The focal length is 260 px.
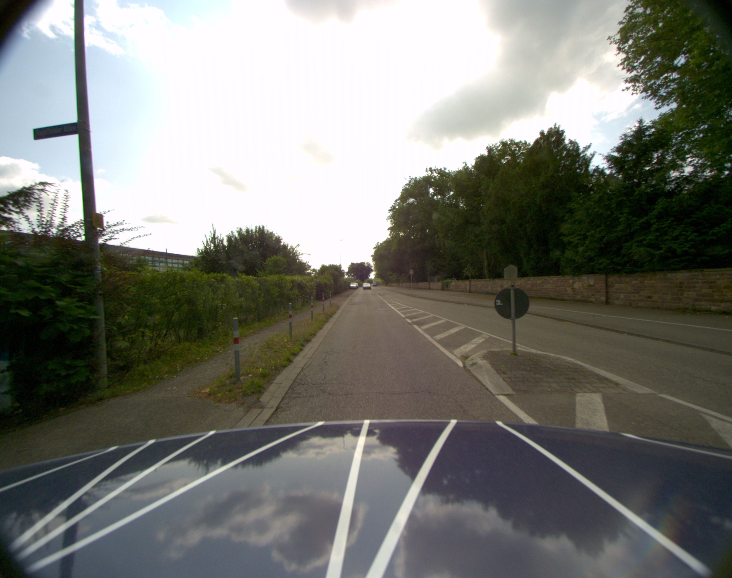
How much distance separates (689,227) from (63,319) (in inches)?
726

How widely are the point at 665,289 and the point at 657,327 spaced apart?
4.56 m

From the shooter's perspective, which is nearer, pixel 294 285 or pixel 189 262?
pixel 294 285

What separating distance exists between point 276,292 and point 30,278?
809cm

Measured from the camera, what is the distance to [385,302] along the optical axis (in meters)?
19.5

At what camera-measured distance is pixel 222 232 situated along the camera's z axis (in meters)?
22.4

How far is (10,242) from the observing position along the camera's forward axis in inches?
121

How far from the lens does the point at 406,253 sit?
52691mm

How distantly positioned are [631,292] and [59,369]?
18524 mm

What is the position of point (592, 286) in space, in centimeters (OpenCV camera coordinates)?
(1235, -29, 1407)

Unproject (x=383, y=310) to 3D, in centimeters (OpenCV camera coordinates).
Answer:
(89, 102, 1408)

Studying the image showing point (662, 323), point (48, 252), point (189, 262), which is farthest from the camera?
point (189, 262)

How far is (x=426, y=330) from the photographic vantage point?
8.14 m

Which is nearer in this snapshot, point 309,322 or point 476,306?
point 309,322

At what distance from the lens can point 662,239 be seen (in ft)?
35.8

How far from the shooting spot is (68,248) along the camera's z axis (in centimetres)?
342

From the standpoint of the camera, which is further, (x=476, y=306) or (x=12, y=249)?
(x=476, y=306)

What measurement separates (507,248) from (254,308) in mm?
23605

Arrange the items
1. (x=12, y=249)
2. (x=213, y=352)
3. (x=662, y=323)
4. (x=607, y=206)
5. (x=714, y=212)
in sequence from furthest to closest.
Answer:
(x=607, y=206), (x=714, y=212), (x=662, y=323), (x=213, y=352), (x=12, y=249)

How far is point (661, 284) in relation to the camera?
427 inches

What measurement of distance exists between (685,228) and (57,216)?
18063 millimetres

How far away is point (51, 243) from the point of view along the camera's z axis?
140 inches

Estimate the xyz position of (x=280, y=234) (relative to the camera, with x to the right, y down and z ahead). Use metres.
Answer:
(-9.21, -6.11, 27.25)
